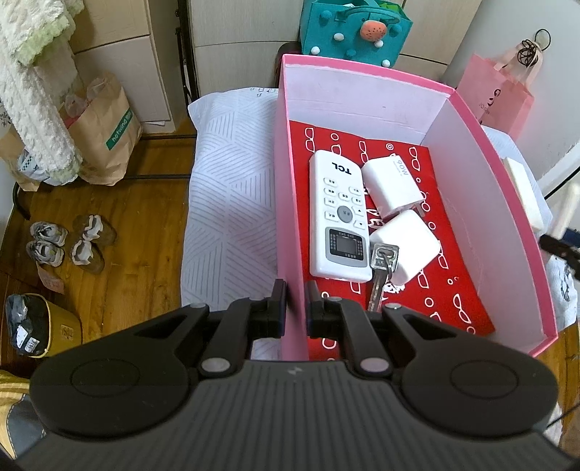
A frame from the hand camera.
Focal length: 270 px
**what is distance between the white TCL remote seen at <338, 213> and the spot at pixel <153, 335>
Measure in cm. Format: JSON**
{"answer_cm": 17.8}

**What distance is the spot at pixel <136, 187> from the camera at, in cm? Format: JSON**
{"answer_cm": 102.5}

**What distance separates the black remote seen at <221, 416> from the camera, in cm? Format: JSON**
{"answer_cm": null}

**camera distance: the spot at pixel <416, 295> less than the spot at pixel <138, 287>? Format: JSON**
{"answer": true}

